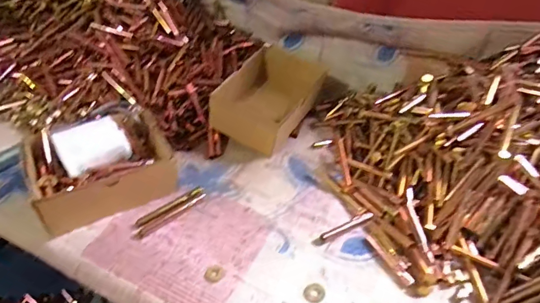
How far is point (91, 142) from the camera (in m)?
0.542
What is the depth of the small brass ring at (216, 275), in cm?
49.6
